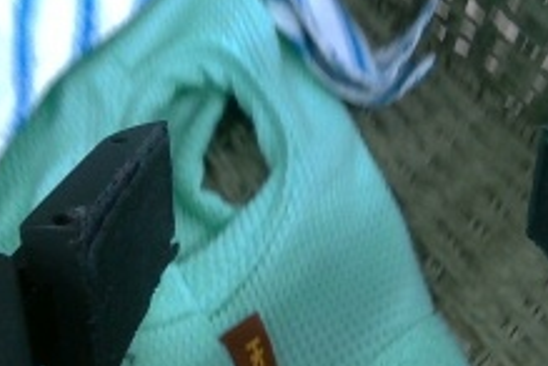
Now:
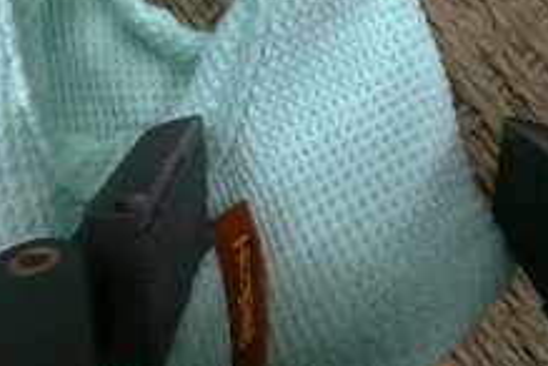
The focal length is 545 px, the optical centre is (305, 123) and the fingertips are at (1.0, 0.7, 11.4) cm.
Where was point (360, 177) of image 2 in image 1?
[346, 297]
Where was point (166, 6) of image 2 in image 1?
[215, 190]
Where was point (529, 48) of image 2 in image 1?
[472, 215]
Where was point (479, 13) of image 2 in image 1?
[433, 192]
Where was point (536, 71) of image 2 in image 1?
[479, 232]
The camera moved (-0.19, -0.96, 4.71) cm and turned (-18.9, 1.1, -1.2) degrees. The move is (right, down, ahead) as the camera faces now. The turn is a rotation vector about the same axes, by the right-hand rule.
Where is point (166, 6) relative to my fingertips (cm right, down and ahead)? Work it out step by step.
In image 1: (215, 190)
Lens distortion: small
Corrected for the turn = (215, 190) rotated by (18.9, -1.1, 1.2) degrees = (203, 6)
Disparity in x = 203 - 166 = 37 px
Pixels from centre = 203 - 305 = -102 px
Depth = (focal length * move right - pixels from centre * move ahead) / disparity = (545 * (-0.19) - (-102) * 4.71) / 37 = (-103.55 - (-480.42)) / 37 = 376.87 / 37 = 10.2 cm
Right of the camera = (x - centre x) * depth / focal length = (166 - 305) * 10.2 / 545 = -2.6 cm
Down from the camera = (y - centre y) * depth / focal length = (6 - 123) * 10.2 / 545 = -2.2 cm
From the fingertips = (right, down, depth) - fingertips = (-2.6, -2.2, 10.2) - (1.0, 0.7, 11.4) = (-3.6, -2.9, -1.2) cm
Would the fingertips close on that exact spot? no
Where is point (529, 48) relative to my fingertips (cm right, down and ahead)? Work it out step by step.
In image 1: (472, 215)
Lens distortion: small
Corrected for the turn = (472, 215) rotated by (18.9, -1.1, 1.2) degrees = (460, 37)
Disparity in x = 460 - 529 = -69 px
Pixels from centre = 460 - 305 = 155 px
Depth = (focal length * move right - pixels from centre * move ahead) / disparity = (545 * (-0.19) - 155 * 4.71) / (-69) = (-103.55 - 730.05) / (-69) = -833.6 / (-69) = 12.1 cm
Right of the camera = (x - centre x) * depth / focal length = (529 - 305) * 12.1 / 545 = 5.0 cm
Down from the camera = (y - centre y) * depth / focal length = (48 - 123) * 12.1 / 545 = -1.7 cm
From the fingertips = (right, down, depth) - fingertips = (5.0, -1.7, 12.1) - (1.0, 0.7, 11.4) = (4.0, -2.4, 0.7) cm
Would the fingertips close on that exact spot? no
